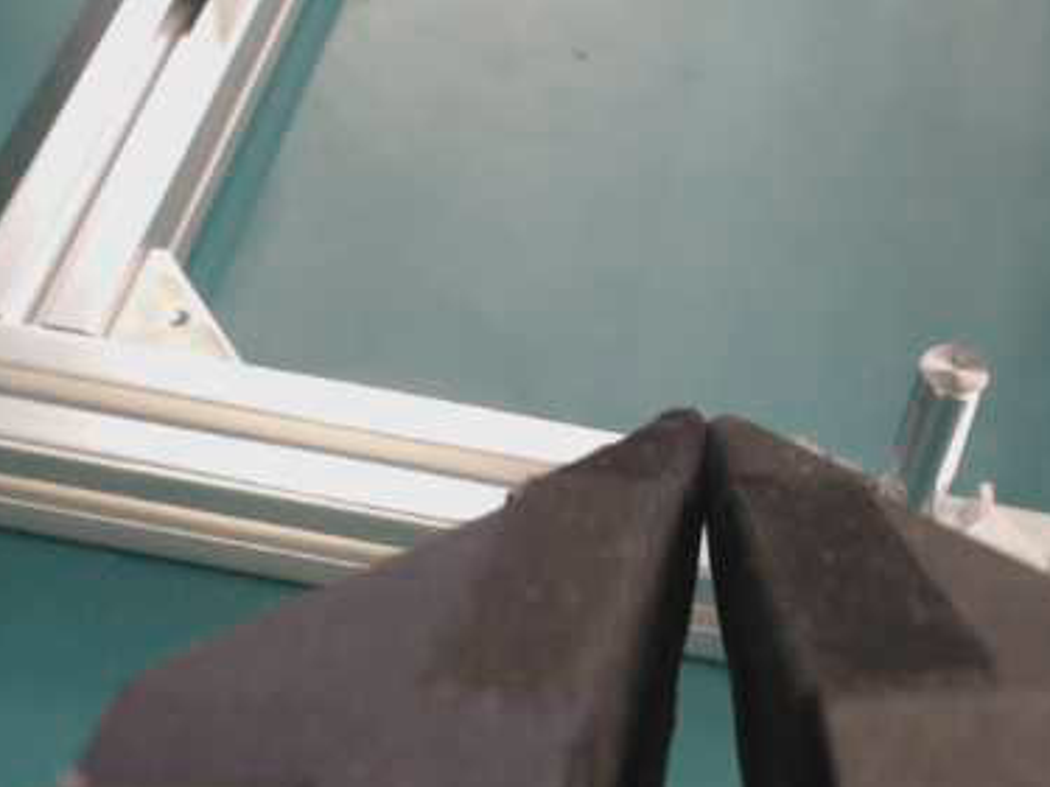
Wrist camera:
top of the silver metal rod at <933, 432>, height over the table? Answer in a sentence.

Measured up from the table, the highest point of the silver metal rod at <933, 432> is at 8.2 centimetres.

